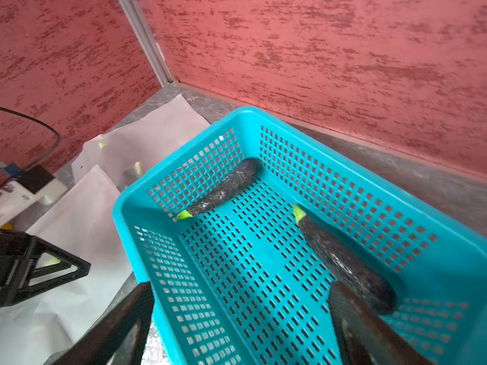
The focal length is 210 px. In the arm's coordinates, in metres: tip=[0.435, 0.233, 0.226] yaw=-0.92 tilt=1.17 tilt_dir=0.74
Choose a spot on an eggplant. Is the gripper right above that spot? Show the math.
Eggplant: at (346, 262)
Going straight down, the gripper lands at: (274, 337)
Error right in the picture: about 0.095 m
Error up in the picture: about 0.065 m
Picture right, in the arm's axes = (cos(yaw), sin(yaw)) = (cos(-0.92), sin(-0.92)) = (0.606, -0.796)
Picture up, in the arm's axes = (-sin(yaw), cos(yaw)) = (0.796, 0.606)
Move = error right * picture right + error up * picture up = 0.095 * (0.606, -0.796) + 0.065 * (0.796, 0.606) = (0.109, -0.036) m
Target = tip + move = (0.435, 0.233) + (0.109, -0.036) = (0.544, 0.197) m
Distance to move = sqrt(0.109^2 + (-0.036)^2) = 0.115 m
Lined up (within 0.02 m)? 0.115 >= 0.02, so no
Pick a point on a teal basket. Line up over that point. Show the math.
Teal basket: at (473, 253)
Going straight down, the gripper lands at: (274, 337)
Error right in the picture: about 0.183 m
Error up in the picture: about 0.047 m
Picture right, in the arm's axes = (cos(yaw), sin(yaw)) = (cos(-0.92), sin(-0.92)) = (0.606, -0.796)
Picture up, in the arm's axes = (-sin(yaw), cos(yaw)) = (0.796, 0.606)
Move = error right * picture right + error up * picture up = 0.183 * (0.606, -0.796) + 0.047 * (0.796, 0.606) = (0.148, -0.117) m
Target = tip + move = (0.435, 0.233) + (0.148, -0.117) = (0.583, 0.116) m
Distance to move = sqrt(0.148^2 + (-0.117)^2) = 0.189 m
Lined up to begin with (within 0.02 m)? 0.189 >= 0.02, so no
